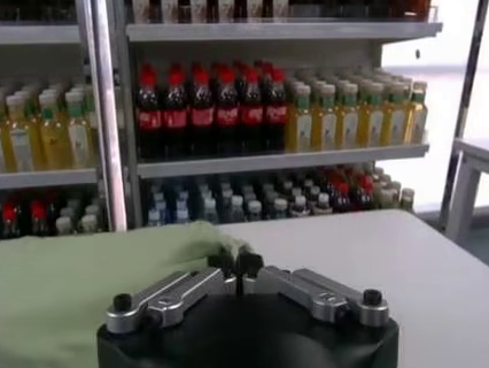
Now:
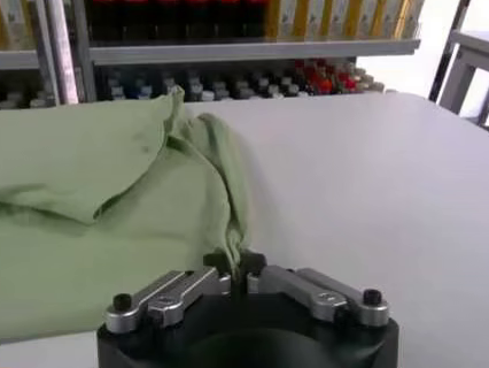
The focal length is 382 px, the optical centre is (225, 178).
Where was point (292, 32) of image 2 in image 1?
[309, 144]
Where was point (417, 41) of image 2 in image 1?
[426, 146]
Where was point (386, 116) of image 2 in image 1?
[375, 234]
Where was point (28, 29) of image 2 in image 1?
[90, 152]
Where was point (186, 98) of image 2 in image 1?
[218, 204]
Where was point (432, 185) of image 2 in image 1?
[402, 298]
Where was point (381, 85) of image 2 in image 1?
[398, 184]
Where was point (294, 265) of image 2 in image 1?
hidden
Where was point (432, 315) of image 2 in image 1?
out of view
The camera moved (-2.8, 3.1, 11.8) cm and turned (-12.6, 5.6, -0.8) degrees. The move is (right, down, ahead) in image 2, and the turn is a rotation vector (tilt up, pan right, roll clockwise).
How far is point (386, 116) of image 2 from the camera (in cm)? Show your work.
Same point in image 1: (375, 234)
Lens distortion: small
Corrected for the turn = (375, 234) rotated by (12.6, -5.6, 0.8) degrees = (332, 151)
Disparity in x = 332 - 386 = -54 px
Pixels from centre = 332 - 225 = 107 px
Depth = (focal length · move right - pixels from centre · move ahead) / disparity = (382 · (-2.8) - 107 · 11.8) / (-54) = (-1069.6 - 1262.6) / (-54) = -2332.2 / (-54) = 43.2 cm
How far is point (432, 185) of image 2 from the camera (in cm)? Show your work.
Same point in image 1: (402, 298)
Lens distortion: small
Corrected for the turn = (402, 298) rotated by (12.6, -5.6, 0.8) degrees = (351, 210)
Disparity in x = 351 - 432 = -81 px
Pixels from centre = 351 - 225 = 126 px
Depth = (focal length · move right - pixels from centre · move ahead) / disparity = (382 · (-2.8) - 126 · 11.8) / (-81) = (-1069.6 - 1486.8) / (-81) = -2556.4 / (-81) = 31.6 cm
